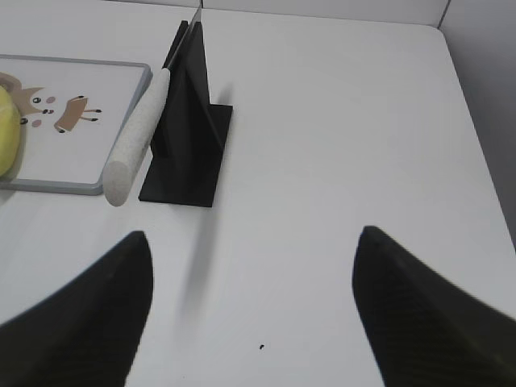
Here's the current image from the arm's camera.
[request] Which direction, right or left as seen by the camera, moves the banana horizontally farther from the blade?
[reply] Left
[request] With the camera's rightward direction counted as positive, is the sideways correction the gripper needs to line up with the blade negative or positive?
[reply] Negative
